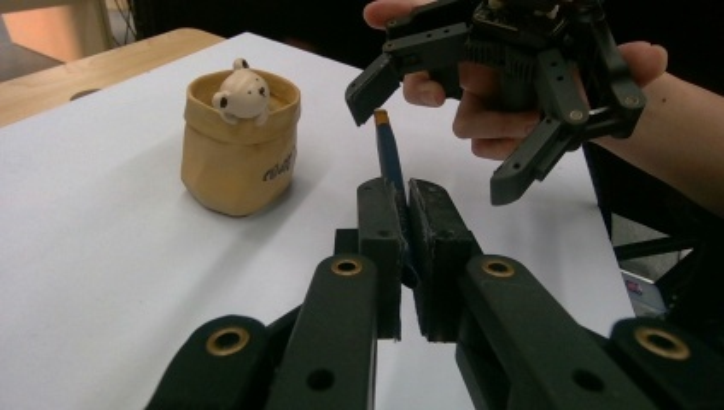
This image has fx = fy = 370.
How wide must the gripper open to fit around the bear pot? Roughly is fine.
Answer:
7 cm
Estimate how far from the lens the bear pot is. Roughly is fine.
Answer:
23 cm
